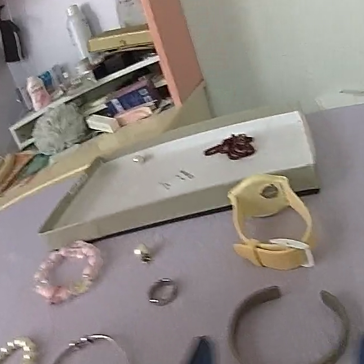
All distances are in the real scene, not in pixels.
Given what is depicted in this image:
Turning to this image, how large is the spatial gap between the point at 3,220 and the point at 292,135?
0.496 m

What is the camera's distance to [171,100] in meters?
0.784

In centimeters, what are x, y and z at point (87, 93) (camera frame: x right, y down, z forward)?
(-25.4, -23.3, 86.3)

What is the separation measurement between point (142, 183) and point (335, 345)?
0.311 metres

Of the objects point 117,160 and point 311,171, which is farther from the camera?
point 117,160

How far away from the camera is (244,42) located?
88.9cm

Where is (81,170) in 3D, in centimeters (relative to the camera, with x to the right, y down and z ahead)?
(-19.0, -2.7, 63.7)

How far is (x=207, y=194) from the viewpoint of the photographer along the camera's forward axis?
29.7 cm

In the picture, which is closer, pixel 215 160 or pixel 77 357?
pixel 77 357

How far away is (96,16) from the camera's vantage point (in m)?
0.909

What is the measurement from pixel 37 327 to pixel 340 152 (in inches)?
13.10

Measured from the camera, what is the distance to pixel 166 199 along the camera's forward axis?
308 millimetres

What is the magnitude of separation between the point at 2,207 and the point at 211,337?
66.7 centimetres

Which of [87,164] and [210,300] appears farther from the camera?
[87,164]

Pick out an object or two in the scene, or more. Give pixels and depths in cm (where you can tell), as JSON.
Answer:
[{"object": "grey open cuff", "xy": [290, 339], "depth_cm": 16.8}, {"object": "dark red bead string", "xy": [230, 147]}, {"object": "yellow watch", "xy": [270, 226], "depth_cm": 26.2}]

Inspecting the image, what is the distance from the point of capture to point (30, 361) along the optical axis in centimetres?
23.2

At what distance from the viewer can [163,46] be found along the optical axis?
0.709m

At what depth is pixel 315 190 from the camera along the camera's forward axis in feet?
0.918
